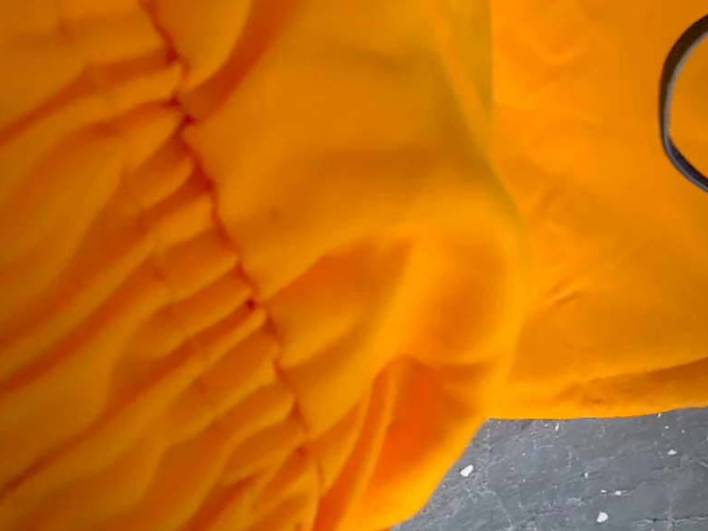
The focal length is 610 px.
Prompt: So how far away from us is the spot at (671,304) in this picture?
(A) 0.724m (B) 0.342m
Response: (B) 0.342m

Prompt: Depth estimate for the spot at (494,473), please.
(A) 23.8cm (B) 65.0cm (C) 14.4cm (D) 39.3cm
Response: (D) 39.3cm

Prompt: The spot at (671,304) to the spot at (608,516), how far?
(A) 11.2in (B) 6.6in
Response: (B) 6.6in

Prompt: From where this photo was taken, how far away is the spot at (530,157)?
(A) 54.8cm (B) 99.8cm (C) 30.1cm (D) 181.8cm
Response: (C) 30.1cm

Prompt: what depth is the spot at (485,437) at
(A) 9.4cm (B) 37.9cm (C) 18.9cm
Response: (B) 37.9cm

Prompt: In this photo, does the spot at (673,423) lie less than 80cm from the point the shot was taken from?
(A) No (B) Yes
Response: (B) Yes

